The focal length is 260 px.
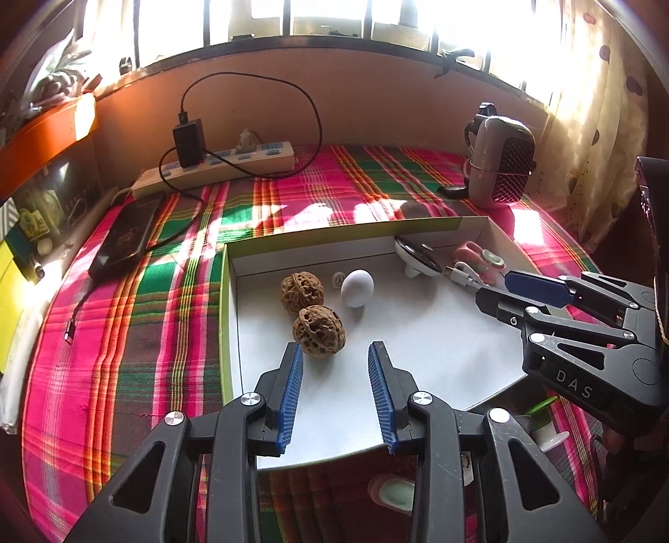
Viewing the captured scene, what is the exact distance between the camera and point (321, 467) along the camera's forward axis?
110mm

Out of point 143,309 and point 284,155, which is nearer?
point 143,309

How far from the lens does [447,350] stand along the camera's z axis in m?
0.161

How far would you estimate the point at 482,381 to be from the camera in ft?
0.473

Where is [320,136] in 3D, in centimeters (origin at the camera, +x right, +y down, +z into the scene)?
(-2.6, -26.6, 41.1)

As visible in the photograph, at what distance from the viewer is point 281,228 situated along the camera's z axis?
0.242m

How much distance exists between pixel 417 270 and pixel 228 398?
158 mm

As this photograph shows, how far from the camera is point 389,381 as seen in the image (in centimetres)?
8.8

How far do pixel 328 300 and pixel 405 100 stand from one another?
44.0 centimetres

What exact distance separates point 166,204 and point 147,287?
0.162 m

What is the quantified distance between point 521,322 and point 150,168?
578 mm

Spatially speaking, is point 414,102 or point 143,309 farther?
point 414,102

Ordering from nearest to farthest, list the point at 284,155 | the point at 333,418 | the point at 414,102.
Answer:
the point at 333,418 < the point at 284,155 < the point at 414,102

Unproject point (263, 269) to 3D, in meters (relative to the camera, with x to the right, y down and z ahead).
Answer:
(-0.055, -0.011, 0.196)

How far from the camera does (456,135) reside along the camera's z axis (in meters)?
0.452

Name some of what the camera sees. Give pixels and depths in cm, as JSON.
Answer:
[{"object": "white box", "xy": [418, 334], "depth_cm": 16.9}, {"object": "white ball", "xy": [357, 287], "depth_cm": 16.7}]

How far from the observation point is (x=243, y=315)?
6.75 inches

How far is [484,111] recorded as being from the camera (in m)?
0.252
